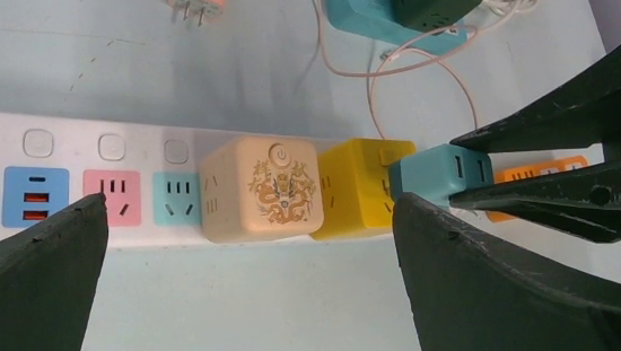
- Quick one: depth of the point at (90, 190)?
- Somewhere near 27 centimeters.
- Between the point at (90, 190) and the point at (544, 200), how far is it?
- Roughly 24 centimeters.
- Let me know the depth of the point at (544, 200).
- 24 centimeters.
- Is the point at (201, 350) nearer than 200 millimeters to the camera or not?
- no
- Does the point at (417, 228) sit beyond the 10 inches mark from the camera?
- no
